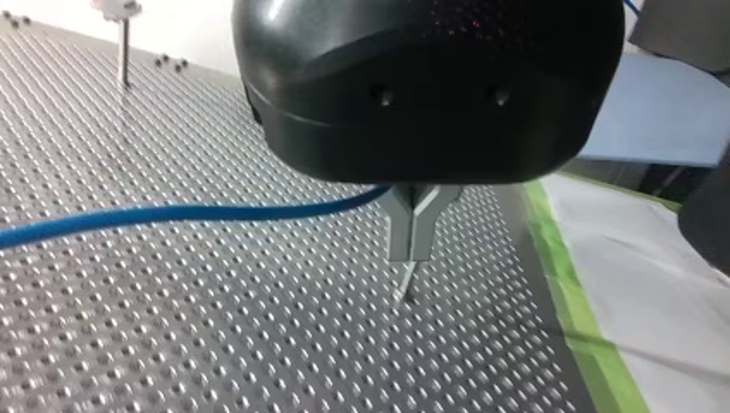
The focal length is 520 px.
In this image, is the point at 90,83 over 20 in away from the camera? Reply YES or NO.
YES.
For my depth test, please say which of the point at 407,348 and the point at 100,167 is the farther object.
The point at 100,167.
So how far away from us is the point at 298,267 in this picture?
18 in.
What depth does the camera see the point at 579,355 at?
18 in.
